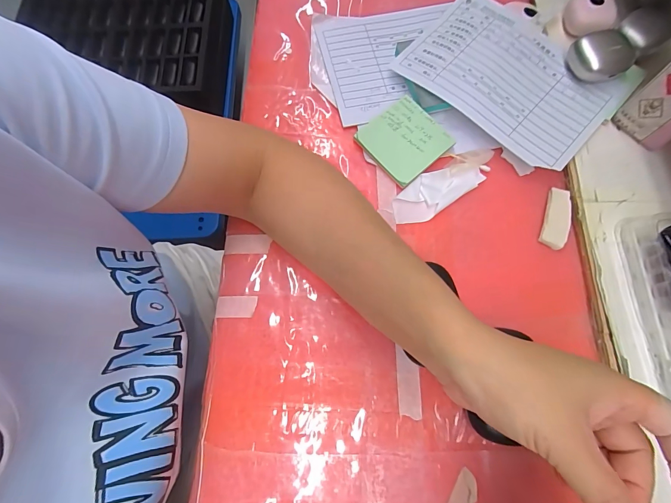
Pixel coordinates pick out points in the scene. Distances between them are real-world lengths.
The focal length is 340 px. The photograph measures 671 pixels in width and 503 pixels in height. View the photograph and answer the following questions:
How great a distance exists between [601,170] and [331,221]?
0.294 m

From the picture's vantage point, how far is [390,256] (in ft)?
0.748

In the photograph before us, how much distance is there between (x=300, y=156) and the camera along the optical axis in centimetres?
27.0

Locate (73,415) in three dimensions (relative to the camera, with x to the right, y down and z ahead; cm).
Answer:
(-15.0, 9.4, 19.3)

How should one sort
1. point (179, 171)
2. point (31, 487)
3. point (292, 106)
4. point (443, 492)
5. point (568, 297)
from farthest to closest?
point (292, 106) → point (568, 297) → point (443, 492) → point (179, 171) → point (31, 487)

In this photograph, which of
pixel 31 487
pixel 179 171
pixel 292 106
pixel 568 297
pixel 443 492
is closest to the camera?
pixel 31 487

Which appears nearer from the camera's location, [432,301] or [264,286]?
[432,301]

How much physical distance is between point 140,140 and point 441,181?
0.269m

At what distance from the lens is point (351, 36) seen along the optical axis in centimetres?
40.5

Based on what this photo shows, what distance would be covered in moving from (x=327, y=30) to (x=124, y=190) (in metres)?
0.320

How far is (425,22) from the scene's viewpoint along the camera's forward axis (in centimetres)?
39.9

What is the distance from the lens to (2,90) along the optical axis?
0.469ft

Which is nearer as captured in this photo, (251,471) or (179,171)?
(179,171)

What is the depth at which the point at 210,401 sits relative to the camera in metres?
0.288

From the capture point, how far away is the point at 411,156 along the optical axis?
349 millimetres

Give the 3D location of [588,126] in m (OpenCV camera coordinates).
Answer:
(0.260, -0.129, 0.348)

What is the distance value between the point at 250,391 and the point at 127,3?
4.111ft

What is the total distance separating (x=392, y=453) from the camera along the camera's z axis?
0.921 ft

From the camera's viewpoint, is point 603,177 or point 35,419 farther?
point 603,177

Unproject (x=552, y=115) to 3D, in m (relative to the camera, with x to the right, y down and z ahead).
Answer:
(0.224, -0.141, 0.351)

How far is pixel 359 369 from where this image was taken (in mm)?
297

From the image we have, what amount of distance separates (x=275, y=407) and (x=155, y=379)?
0.101m

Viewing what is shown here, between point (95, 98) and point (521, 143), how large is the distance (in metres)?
0.358
